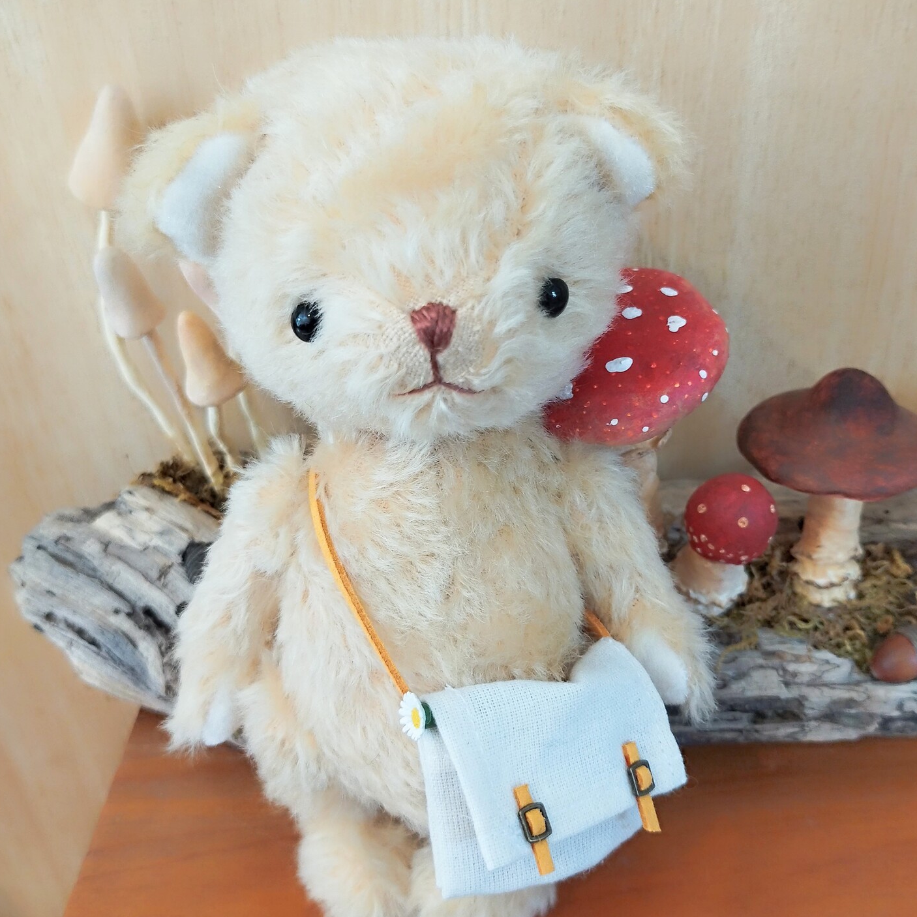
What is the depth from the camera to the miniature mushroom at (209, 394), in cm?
33.6
